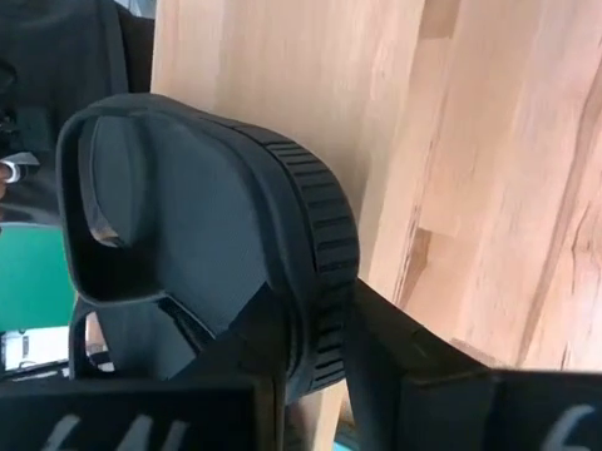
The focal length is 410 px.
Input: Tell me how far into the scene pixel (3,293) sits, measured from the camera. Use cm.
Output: 334.4 centimeters
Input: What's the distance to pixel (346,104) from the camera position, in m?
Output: 0.142 meters
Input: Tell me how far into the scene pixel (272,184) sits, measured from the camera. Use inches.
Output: 4.1 inches
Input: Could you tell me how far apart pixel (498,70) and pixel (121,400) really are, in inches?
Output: 10.8 inches
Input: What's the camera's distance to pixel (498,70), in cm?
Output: 24.9 centimeters
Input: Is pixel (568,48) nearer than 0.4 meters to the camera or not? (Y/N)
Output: Y
